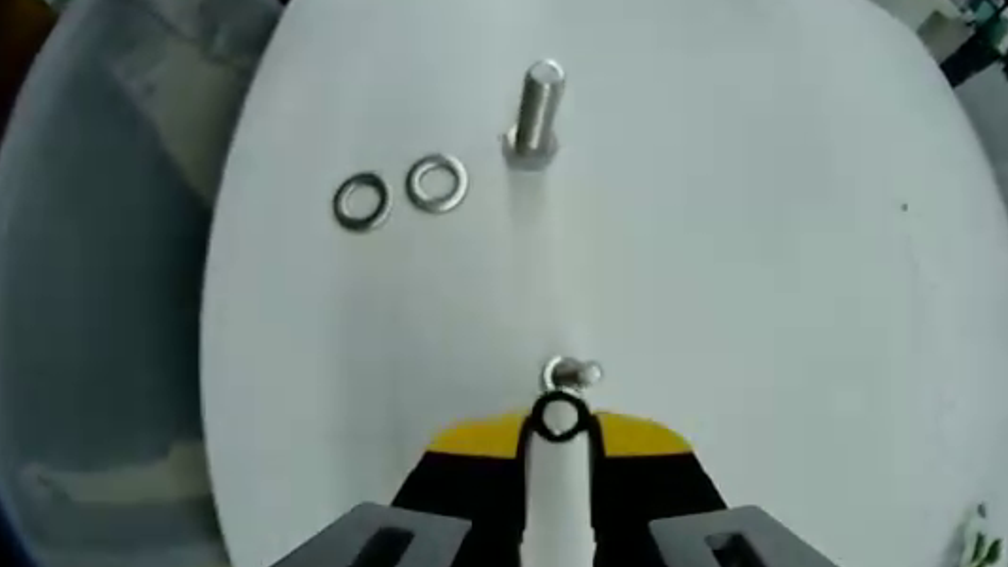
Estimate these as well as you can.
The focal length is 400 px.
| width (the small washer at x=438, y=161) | 1.4 inches |
